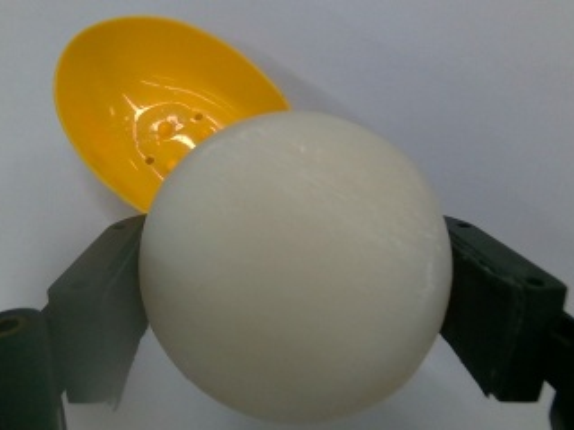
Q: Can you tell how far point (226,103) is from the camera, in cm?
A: 18.4 cm
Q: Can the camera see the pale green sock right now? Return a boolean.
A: false
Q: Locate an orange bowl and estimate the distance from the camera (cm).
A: (151,108), 18.3 cm
